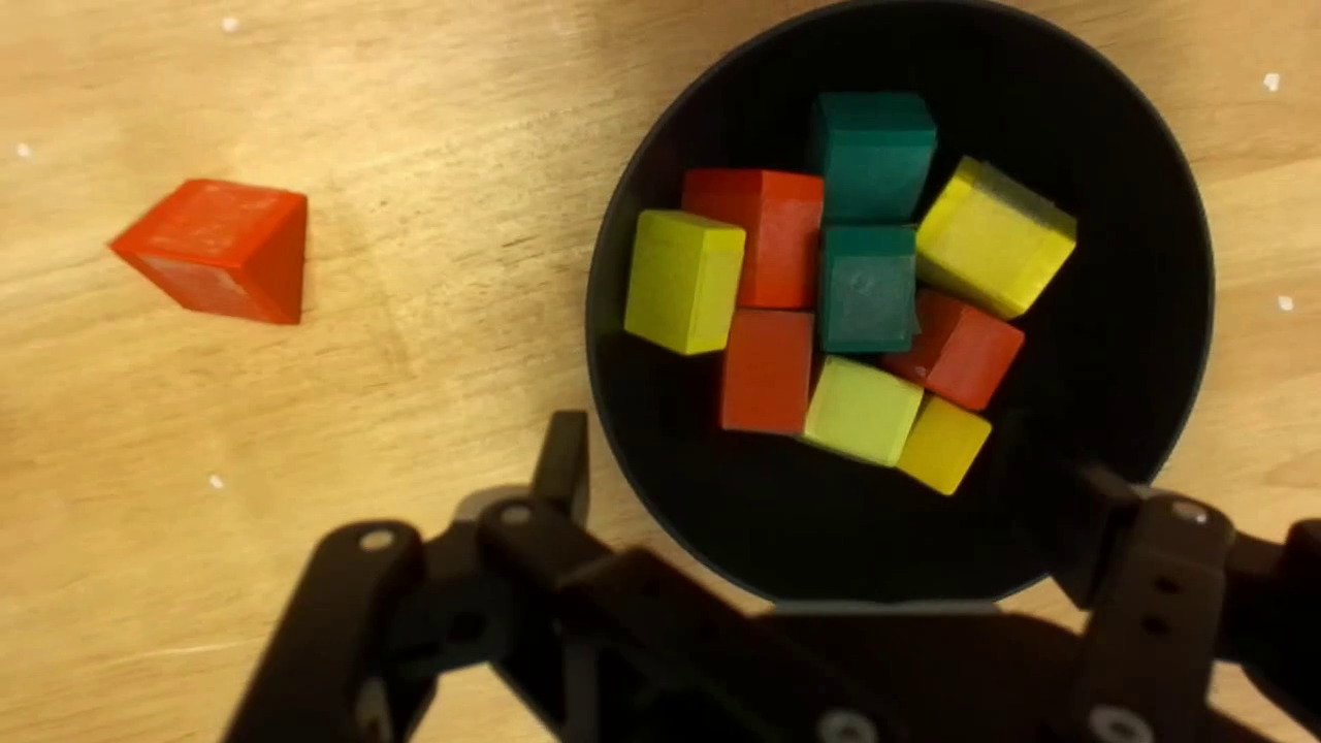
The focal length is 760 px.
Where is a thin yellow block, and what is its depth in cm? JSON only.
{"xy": [946, 437], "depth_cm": 24.6}
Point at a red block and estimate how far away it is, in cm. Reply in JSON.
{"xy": [759, 199], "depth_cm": 21.9}
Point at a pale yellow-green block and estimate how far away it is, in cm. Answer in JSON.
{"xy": [685, 244], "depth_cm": 21.4}
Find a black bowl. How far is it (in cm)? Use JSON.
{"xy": [809, 524], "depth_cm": 26.2}
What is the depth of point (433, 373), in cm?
27.3
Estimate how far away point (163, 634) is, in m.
0.291
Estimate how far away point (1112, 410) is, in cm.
23.2
